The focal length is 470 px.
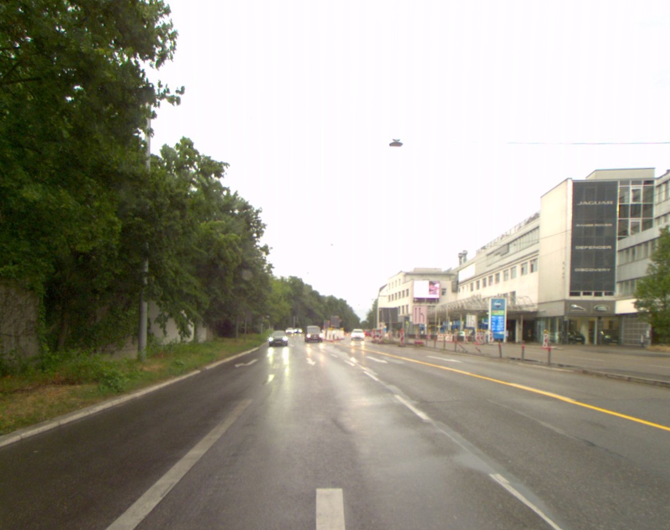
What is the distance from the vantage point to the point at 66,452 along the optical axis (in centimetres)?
658

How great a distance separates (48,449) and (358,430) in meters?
4.91

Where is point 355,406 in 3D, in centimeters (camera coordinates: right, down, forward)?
(43, 304, 979)

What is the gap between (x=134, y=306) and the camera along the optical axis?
63.0ft

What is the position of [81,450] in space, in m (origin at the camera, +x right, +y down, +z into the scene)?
(-3.86, 2.80, 6.63)

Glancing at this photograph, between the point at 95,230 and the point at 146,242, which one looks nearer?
the point at 95,230

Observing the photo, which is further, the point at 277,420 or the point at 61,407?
the point at 61,407

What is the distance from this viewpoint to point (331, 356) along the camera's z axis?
2659cm

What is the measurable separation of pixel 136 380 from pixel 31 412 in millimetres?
4613

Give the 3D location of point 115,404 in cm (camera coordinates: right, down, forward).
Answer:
(-507, 319, 1022)

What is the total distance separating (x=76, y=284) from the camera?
1500 cm

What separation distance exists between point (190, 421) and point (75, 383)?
509cm

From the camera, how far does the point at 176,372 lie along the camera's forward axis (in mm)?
16598

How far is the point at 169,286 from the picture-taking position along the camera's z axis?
23.8 meters

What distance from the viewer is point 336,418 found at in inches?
331

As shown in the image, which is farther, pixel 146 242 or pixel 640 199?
pixel 640 199

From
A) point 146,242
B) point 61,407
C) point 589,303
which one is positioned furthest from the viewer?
point 589,303

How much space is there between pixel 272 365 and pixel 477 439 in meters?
15.5

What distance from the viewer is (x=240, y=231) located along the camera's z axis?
35167mm

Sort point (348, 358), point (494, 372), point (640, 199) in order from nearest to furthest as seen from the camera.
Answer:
1. point (494, 372)
2. point (348, 358)
3. point (640, 199)

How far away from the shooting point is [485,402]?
1000 cm

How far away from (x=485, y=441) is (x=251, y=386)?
328 inches

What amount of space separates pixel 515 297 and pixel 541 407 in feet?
191
